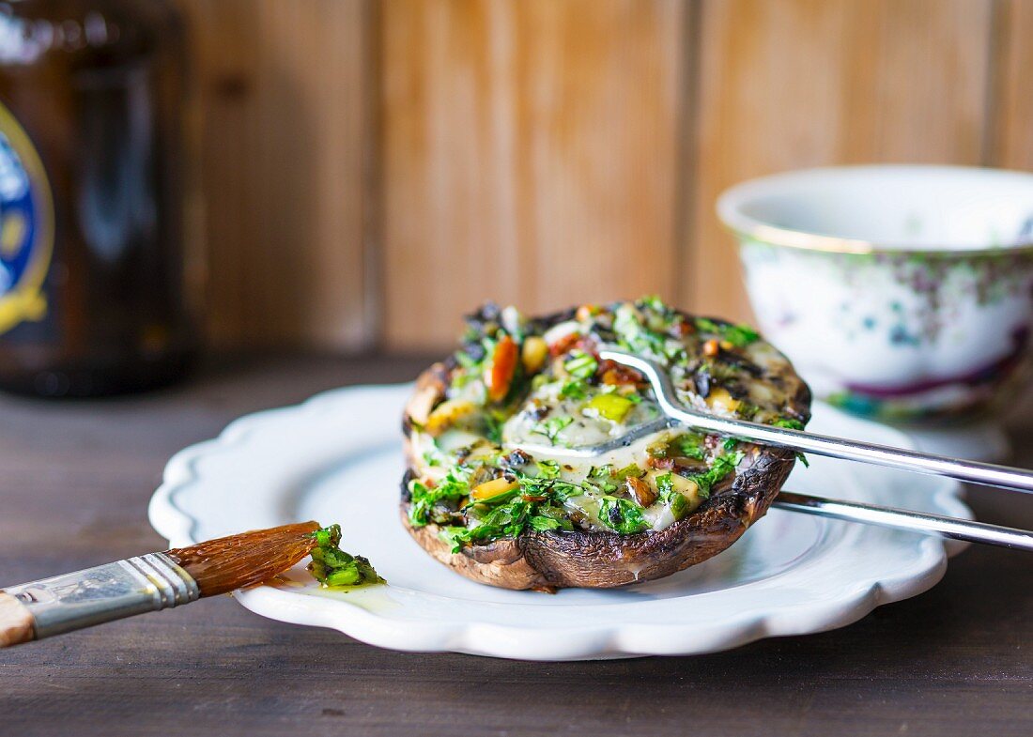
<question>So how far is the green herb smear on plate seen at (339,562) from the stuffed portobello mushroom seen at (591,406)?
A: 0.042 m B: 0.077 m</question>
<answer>B</answer>
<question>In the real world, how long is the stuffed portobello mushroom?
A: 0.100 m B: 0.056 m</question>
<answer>A</answer>
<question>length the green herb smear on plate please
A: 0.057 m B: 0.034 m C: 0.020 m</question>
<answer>C</answer>
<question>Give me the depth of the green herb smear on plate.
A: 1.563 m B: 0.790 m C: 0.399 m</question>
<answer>C</answer>
